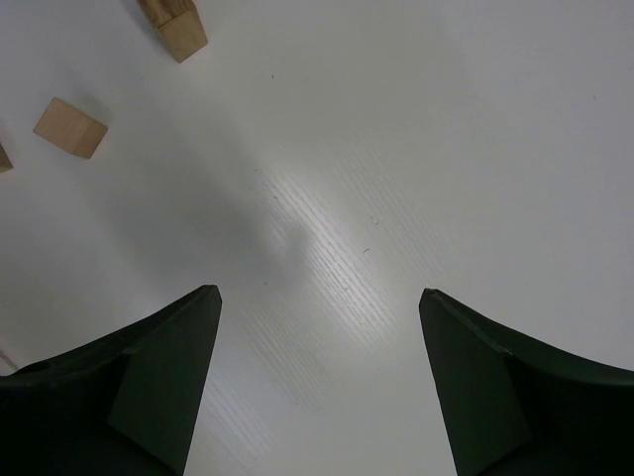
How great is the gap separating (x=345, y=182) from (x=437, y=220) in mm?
92

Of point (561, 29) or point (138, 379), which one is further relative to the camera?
point (561, 29)

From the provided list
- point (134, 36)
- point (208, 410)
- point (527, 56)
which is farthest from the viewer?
point (527, 56)

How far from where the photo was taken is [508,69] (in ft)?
1.163

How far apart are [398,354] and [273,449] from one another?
141mm

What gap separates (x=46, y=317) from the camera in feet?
1.012

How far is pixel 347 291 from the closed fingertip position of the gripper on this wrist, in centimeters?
19.9

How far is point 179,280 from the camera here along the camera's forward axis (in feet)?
1.059

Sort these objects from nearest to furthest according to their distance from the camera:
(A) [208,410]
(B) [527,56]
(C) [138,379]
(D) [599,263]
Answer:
(C) [138,379], (A) [208,410], (B) [527,56], (D) [599,263]

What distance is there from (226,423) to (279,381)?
59 mm

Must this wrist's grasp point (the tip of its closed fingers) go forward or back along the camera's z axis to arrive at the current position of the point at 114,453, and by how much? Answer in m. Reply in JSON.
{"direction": "back", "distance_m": 0.074}

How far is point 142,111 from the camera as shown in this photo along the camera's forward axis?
309 mm

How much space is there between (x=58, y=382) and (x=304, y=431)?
0.325 m

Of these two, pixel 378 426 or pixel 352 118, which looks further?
pixel 378 426

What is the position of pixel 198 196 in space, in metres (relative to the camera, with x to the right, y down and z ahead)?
(-0.104, -0.038, 0.321)

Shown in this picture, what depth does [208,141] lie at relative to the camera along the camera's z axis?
319 mm

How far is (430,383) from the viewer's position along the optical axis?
364mm

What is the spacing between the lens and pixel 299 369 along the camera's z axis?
1.129ft

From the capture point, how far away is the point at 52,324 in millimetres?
310

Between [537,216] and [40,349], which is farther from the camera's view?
[537,216]

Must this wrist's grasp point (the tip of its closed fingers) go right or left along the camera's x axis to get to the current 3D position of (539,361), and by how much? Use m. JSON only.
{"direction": "right", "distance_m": 0.046}

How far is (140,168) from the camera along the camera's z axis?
312 millimetres

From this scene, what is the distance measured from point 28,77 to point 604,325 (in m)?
0.560

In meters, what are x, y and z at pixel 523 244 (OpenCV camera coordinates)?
(0.190, 0.002, 0.369)

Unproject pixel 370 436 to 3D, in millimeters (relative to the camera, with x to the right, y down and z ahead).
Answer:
(43, 180, 359)

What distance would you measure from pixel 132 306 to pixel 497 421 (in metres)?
0.305

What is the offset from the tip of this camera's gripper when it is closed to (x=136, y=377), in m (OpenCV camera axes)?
(-0.038, 0.007, -0.066)
